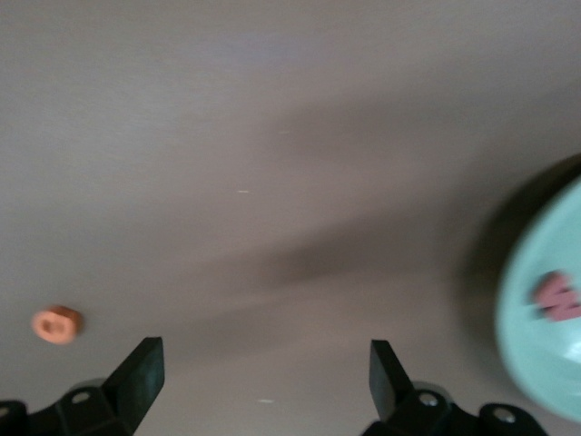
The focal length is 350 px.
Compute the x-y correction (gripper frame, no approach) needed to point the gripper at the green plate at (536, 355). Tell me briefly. Move 17.7 cm right and 4.1 cm down.
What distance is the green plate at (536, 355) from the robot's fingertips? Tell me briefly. roughly 19.3 cm
